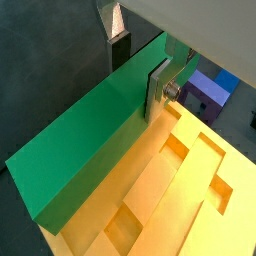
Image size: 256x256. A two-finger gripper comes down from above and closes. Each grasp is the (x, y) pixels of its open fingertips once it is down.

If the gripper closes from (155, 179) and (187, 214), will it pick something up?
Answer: No

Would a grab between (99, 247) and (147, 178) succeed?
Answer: No

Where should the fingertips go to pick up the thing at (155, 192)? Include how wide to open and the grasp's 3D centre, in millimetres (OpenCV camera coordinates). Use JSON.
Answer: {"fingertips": [[133, 170], [168, 208]], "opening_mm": 56, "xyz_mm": [33, 57, 202]}

